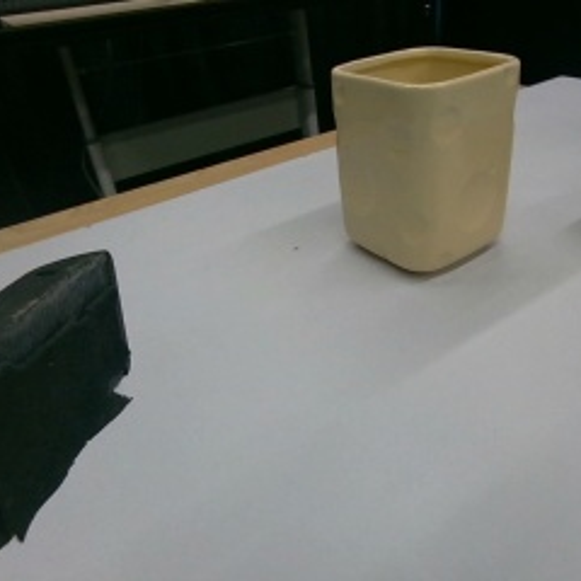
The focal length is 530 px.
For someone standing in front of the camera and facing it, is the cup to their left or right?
Left.
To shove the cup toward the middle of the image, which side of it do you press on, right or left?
Right.
